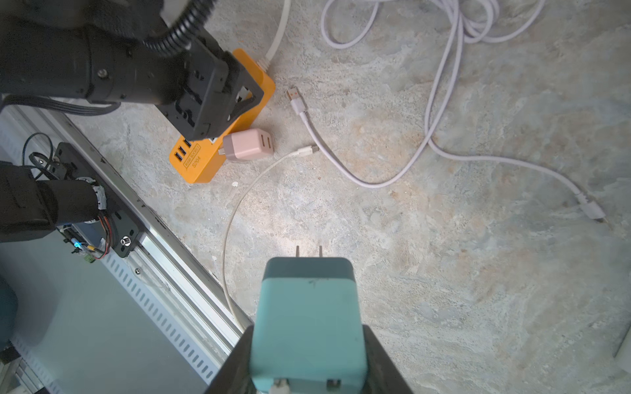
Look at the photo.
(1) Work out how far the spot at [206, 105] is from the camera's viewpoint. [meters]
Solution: 0.184 meters
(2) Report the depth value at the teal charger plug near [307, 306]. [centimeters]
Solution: 8.1 centimeters
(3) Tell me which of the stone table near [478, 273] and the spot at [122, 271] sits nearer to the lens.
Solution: the stone table near [478, 273]
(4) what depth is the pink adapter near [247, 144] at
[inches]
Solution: 10.0 inches
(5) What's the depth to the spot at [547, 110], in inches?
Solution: 8.2 inches
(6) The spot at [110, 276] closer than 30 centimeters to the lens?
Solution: no
